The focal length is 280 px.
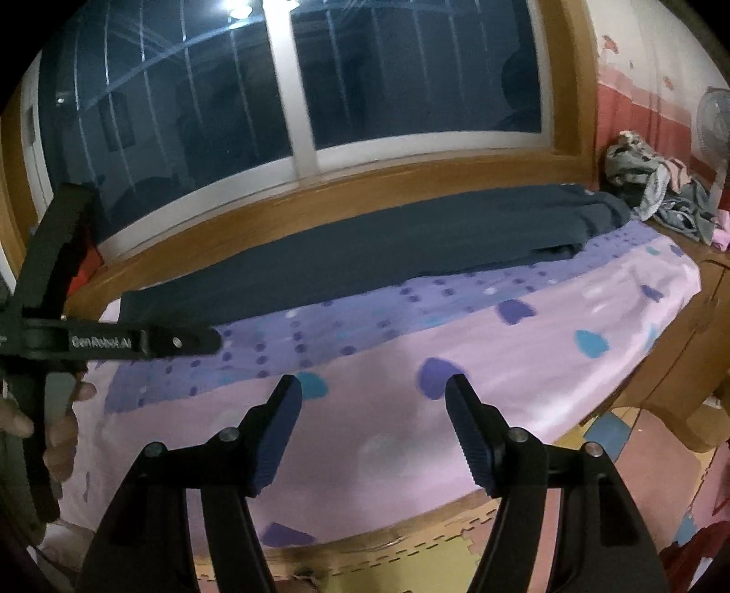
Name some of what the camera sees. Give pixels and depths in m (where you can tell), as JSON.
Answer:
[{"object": "window", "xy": [292, 91]}, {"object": "bed", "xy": [525, 365], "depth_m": 0.208}, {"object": "dark garment", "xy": [365, 256], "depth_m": 0.371}]

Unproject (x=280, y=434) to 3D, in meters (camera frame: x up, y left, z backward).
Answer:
(-0.046, 0.032, -0.089)

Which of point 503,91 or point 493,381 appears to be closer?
point 493,381

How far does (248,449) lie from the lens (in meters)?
0.07

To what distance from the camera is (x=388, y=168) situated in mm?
462

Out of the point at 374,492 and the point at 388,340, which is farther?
the point at 388,340

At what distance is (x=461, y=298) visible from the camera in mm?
288

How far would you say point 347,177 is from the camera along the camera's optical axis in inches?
17.70

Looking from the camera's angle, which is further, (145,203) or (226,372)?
(145,203)

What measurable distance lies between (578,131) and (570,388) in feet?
2.46

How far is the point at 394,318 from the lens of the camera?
0.28 meters

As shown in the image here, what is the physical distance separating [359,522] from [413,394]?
10.7 cm

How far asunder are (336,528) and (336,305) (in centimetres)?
22.7

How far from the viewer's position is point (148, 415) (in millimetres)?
213

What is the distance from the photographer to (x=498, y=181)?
0.51m

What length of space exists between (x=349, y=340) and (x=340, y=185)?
29.6 cm

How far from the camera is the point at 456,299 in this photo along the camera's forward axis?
287 mm

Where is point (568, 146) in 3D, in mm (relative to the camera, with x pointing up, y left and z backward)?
(456, -564, -545)
